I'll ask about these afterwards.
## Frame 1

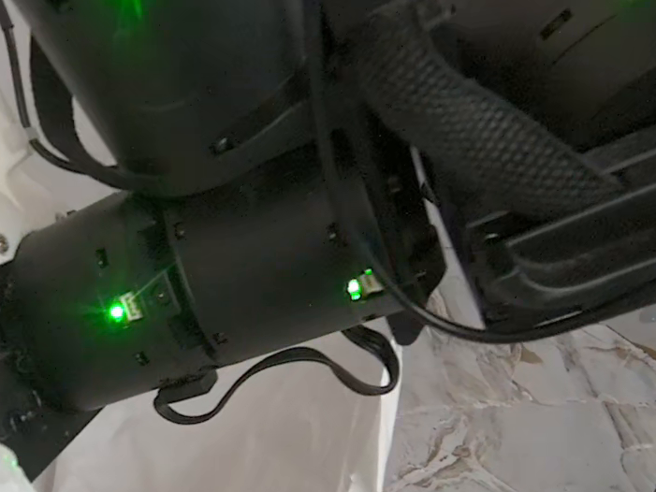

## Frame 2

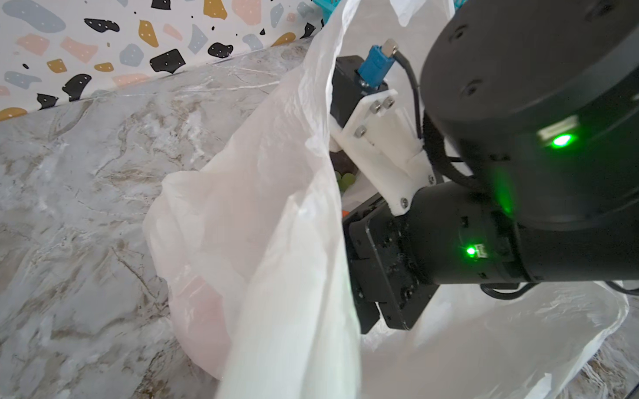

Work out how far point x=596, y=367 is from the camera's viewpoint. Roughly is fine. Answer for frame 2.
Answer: 12 inches
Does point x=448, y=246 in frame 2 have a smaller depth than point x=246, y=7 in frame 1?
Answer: No
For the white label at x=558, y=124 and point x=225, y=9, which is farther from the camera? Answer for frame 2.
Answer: Point x=225, y=9
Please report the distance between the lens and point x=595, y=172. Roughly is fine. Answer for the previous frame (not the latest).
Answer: 5 inches
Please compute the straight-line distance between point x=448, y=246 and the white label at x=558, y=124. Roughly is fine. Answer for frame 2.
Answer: 4 inches
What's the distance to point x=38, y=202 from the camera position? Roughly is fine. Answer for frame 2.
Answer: 15 inches
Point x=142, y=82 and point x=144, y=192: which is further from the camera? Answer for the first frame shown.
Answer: Point x=144, y=192
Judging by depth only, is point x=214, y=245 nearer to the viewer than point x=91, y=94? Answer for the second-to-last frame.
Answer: No
